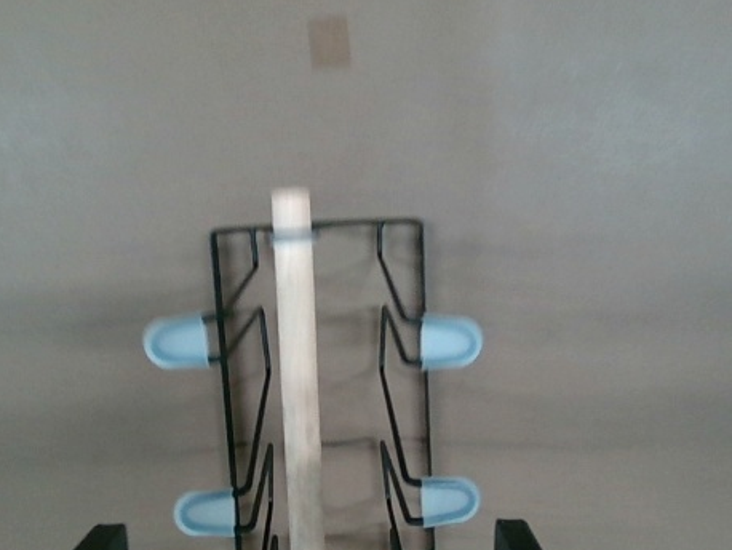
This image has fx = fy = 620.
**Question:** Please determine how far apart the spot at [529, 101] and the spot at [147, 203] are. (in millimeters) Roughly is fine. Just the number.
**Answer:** 243

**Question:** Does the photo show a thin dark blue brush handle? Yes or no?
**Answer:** No.

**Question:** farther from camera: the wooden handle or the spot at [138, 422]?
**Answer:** spot at [138, 422]

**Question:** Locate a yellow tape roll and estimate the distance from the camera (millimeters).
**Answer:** Not in this picture.

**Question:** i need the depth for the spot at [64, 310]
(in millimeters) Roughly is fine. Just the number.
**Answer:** 390

